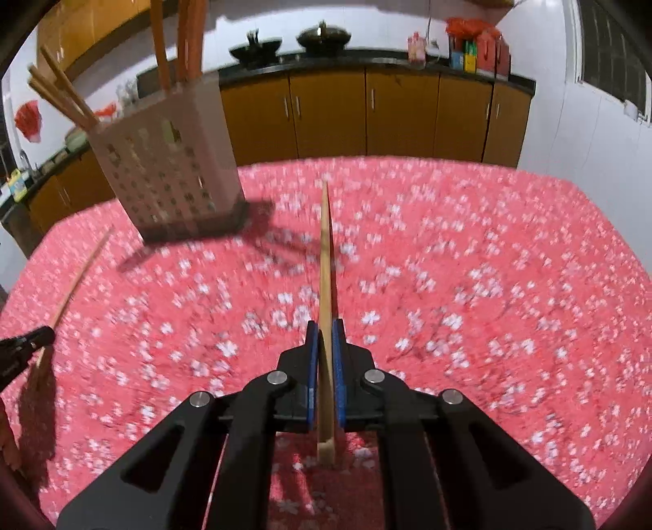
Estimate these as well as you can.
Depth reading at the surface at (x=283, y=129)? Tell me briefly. I'd estimate 115.6 centimeters.
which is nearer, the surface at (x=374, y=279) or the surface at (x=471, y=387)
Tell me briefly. It looks like the surface at (x=471, y=387) is nearer.
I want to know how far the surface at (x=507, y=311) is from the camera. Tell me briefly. 14.5 centimeters, roughly.
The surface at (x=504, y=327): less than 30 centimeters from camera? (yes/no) yes
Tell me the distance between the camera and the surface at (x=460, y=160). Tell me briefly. It's 132.4 centimeters away.
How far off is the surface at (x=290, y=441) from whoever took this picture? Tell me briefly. 10.5 centimeters from the camera.
